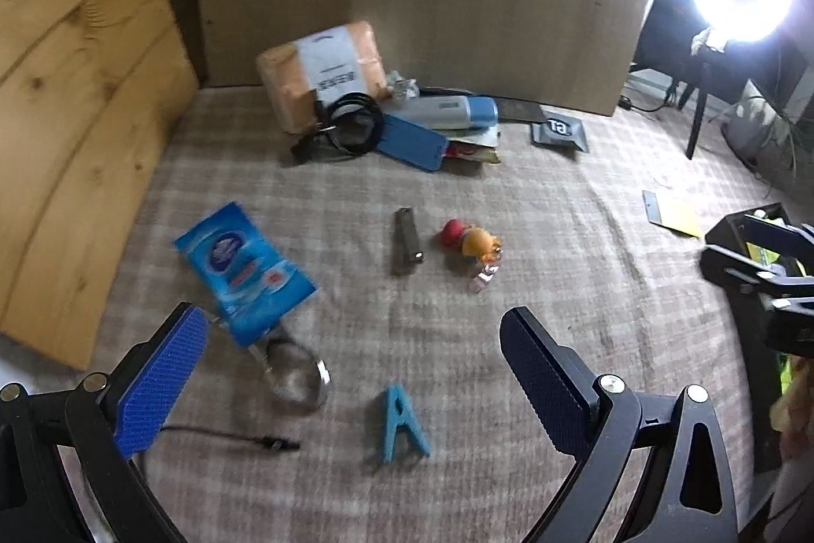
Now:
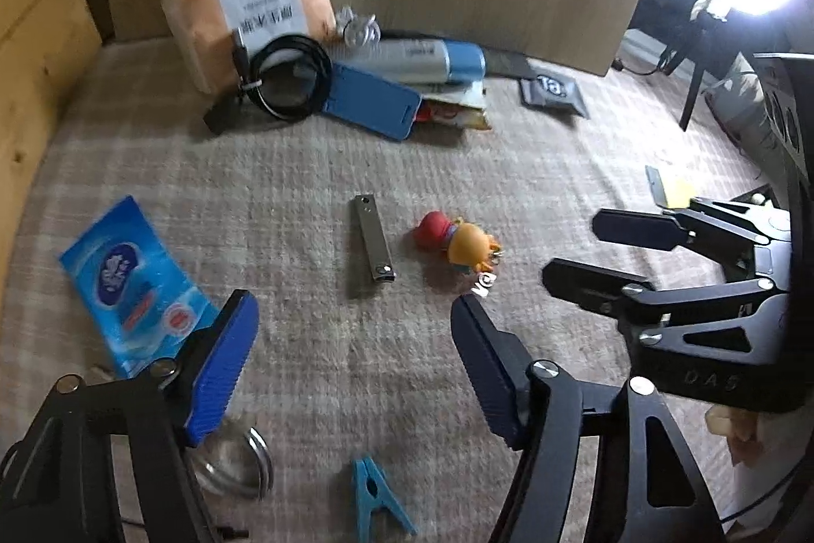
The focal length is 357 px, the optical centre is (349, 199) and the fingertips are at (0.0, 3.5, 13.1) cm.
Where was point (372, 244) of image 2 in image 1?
[409, 241]
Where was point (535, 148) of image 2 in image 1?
[538, 177]
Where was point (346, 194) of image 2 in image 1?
[392, 207]
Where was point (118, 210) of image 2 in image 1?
[225, 210]
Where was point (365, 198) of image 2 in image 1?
[406, 210]
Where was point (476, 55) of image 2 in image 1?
[491, 106]
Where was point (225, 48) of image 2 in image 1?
[307, 101]
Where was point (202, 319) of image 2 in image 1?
[291, 280]
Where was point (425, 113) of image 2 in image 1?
[452, 151]
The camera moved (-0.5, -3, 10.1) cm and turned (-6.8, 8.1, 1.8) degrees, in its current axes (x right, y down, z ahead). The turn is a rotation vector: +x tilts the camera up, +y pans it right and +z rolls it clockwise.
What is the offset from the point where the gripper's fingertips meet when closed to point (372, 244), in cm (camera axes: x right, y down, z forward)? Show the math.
In image 1: (409, 241)
Lens distortion: small
Corrected for the turn = (409, 241) rotated by (6.8, -8.1, -1.8) degrees = (358, 197)
Shift in y = 197 − 244 = -47 px
Pixels from centre = 197 − 199 = -2 px
Depth = (focal length × move down − pixels from centre × move ahead) ÷ shift = (357 × (-3) − (-2) × 10.1) ÷ (-47) = (-1071 − (-20.2)) ÷ (-47) = -1050.8 ÷ (-47) = 22.4 cm
Right of the camera = (x − centre x) × depth ÷ focal length = (372 − 349) × 22.4 ÷ 357 = 1.4 cm
Down from the camera = (y − centre y) × depth ÷ focal length = (244 − 199) × 22.4 ÷ 357 = 2.8 cm
From the fingertips = (right, down, depth) − fingertips = (1.4, 2.8, 22.4) − (0.0, 3.5, 13.1) = (1.4, -0.7, 9.3) cm
Would the fingertips close on that exact spot? no
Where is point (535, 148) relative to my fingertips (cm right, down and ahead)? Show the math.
In image 1: (538, 177)
Lens distortion: too large to triangulate
Depth ≈ 29.7 cm
Right of the camera ≈ 17.2 cm
Down from the camera ≈ -4.7 cm
From the fingertips = (right, down, depth) − fingertips = (17.2, -4.7, 29.7) − (0.0, 3.5, 13.1) = (17.2, -8.2, 16.6) cm
Would the fingertips close on that exact spot? no
